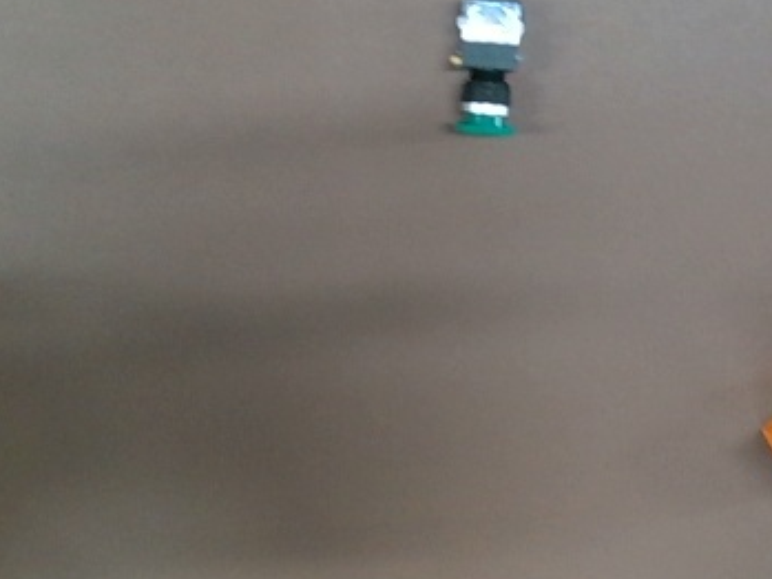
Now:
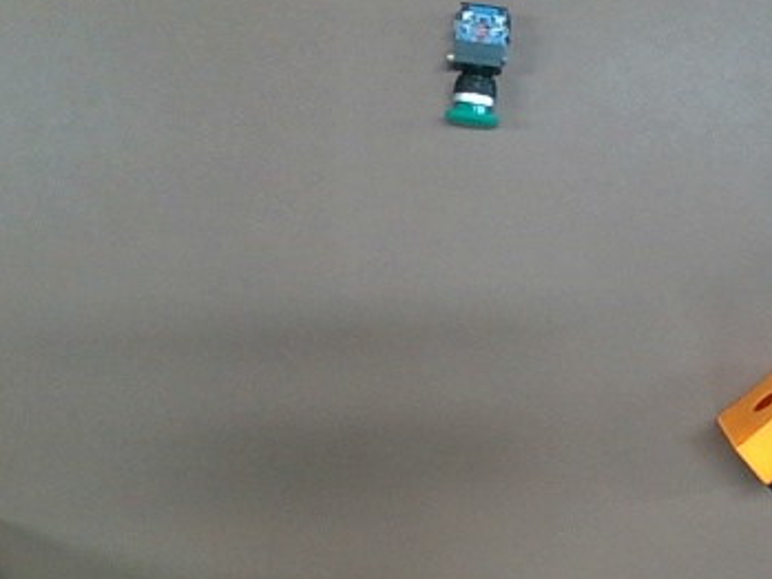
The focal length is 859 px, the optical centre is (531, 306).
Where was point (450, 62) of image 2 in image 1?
[455, 65]
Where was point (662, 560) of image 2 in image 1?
[705, 569]
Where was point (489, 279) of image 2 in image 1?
[512, 300]
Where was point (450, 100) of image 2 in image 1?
[457, 107]
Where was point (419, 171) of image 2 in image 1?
[426, 187]
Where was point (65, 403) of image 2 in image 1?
[57, 454]
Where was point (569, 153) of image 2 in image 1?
[595, 158]
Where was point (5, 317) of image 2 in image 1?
out of view
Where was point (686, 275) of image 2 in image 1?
[728, 284]
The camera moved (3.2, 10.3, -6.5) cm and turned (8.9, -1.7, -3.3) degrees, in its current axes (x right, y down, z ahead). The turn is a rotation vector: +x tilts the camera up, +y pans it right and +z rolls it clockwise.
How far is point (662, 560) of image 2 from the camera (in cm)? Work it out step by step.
Same point in image 1: (705, 569)
Lens distortion: small
Without the rotation = (705, 569) rotated by (-8.9, 1.7, 3.3) degrees = (723, 737)
Parallax in y = 737 - 560 = 177 px
Pixels from centre = 737 - 306 = 431 px
Depth = (focal length * move down - pixels from centre * move ahead) / parallax = (859 * 10.3 - 431 * (-6.5)) / 177 = (8847.7 - (-2801.5)) / 177 = 11649.2 / 177 = 65.8 cm
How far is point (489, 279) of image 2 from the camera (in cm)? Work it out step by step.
Same point in image 1: (512, 300)
Lens distortion: small
Without the rotation = (512, 300) rotated by (-8.9, 1.7, 3.3) degrees = (534, 434)
Parallax in y = 434 - 279 = 155 px
Pixels from centre = 434 - 306 = 128 px
Depth = (focal length * move down - pixels from centre * move ahead) / parallax = (859 * 10.3 - 128 * (-6.5)) / 155 = (8847.7 - (-832)) / 155 = 9679.7 / 155 = 62.4 cm
